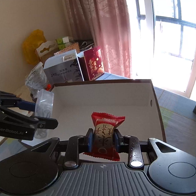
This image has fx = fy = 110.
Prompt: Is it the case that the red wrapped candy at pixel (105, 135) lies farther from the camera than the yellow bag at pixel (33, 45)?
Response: Nope

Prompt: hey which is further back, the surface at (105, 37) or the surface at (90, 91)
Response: The surface at (105, 37)

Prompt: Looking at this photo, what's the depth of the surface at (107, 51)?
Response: Roughly 146.1 cm

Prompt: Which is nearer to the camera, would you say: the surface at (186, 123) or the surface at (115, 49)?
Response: The surface at (186, 123)

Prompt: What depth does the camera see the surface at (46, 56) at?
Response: Roughly 105.6 cm

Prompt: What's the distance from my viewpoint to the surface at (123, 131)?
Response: Roughly 32.7 cm

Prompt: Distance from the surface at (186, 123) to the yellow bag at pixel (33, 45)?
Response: Roughly 162.4 cm

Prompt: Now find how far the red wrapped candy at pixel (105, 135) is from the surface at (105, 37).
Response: Roughly 148.2 cm

